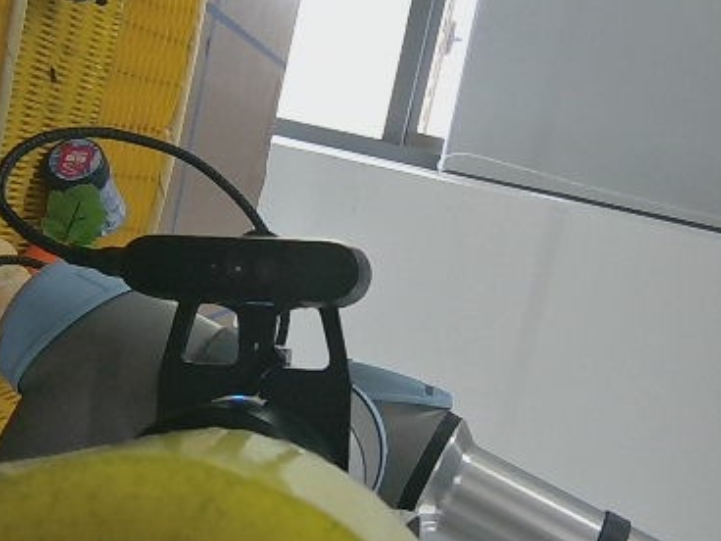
The depth of point <608, 310> is 2.35 m.
From the lens, point <500, 538> is about 0.52 m away.
The nearer to the camera, of point <181, 75> and point <65, 314>, is point <65, 314>.
By my estimate, point <128, 42> is 0.79 m from the camera.
The depth of point <130, 91> is 0.80 m.
